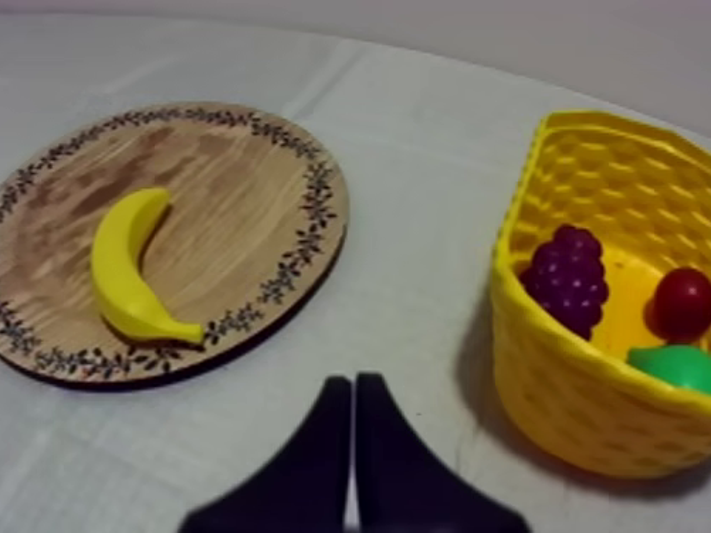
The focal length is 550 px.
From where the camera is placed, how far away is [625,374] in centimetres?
19.2

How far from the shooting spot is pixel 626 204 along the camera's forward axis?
1.201 feet

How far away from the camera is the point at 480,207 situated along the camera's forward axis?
0.414m

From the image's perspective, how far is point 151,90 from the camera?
0.531m

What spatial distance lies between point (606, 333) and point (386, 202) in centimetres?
18.8

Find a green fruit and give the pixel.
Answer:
[677, 370]

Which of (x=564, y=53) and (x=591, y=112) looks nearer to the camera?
(x=591, y=112)

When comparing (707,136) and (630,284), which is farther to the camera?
(707,136)

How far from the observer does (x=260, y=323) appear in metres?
0.311

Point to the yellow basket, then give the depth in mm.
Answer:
[591,413], 219 mm

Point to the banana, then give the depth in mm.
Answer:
[127, 270], 305 mm

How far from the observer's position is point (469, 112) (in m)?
0.515

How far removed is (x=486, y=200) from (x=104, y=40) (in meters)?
0.541

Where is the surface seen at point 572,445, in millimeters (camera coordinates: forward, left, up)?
(245, -106, -88)

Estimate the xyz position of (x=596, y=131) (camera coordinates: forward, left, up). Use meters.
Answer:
(0.336, -0.161, 0.091)

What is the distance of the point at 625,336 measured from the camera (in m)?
0.333

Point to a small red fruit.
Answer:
(684, 301)

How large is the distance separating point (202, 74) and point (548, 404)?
0.488 meters

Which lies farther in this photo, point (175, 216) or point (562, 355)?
point (175, 216)

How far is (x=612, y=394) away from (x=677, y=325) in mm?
155

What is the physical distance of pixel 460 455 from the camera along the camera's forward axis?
27.3 centimetres

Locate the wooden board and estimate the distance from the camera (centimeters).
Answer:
(239, 184), 41.7 centimeters
